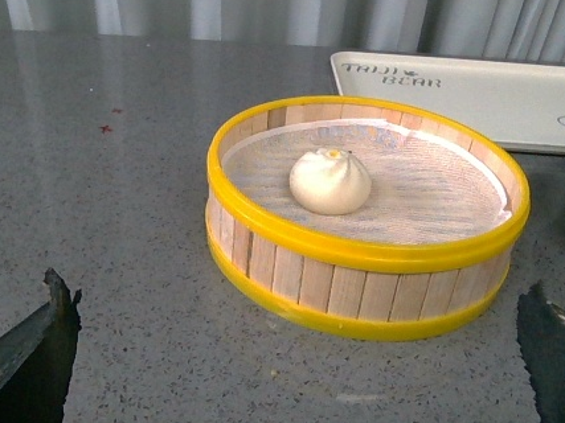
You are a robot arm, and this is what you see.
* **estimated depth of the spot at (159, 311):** 32.0 cm
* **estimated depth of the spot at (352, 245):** 28.7 cm
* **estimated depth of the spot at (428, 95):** 68.6 cm
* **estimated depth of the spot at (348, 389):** 28.7 cm
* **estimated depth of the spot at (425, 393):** 29.0 cm
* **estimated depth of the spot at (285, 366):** 29.5 cm
